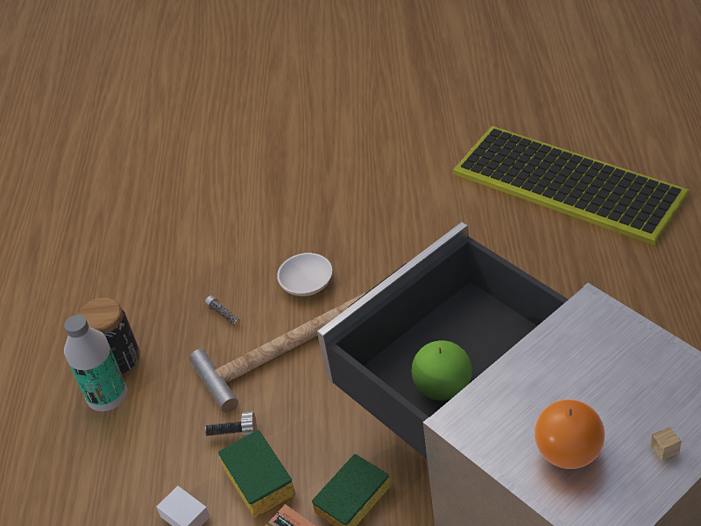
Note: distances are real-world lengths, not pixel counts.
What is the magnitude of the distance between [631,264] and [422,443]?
538 millimetres

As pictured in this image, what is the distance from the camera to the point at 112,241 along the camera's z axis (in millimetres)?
1830

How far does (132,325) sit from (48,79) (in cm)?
73.0

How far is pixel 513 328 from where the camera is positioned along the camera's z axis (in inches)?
56.74

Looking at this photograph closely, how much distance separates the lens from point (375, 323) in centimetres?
139.7

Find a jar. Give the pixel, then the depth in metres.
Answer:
[113, 330], 1.564 metres

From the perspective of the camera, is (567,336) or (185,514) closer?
(567,336)

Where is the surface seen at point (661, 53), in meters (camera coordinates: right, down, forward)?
(0.571, -0.386, 2.017)

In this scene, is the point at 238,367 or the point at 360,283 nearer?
the point at 238,367

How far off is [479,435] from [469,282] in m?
0.345

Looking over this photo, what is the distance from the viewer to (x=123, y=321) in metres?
1.577

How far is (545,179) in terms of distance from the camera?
5.870 feet

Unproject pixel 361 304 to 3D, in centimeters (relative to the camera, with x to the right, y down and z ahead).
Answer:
(1.4, 5.2, 137.3)

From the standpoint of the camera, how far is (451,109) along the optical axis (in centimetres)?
197.3

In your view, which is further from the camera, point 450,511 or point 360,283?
point 360,283

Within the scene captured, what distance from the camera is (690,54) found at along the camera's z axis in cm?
200.3

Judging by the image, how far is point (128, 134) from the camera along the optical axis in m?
2.031

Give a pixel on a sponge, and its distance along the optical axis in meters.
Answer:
(257,473), 1.428 meters

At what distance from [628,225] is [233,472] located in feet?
2.367
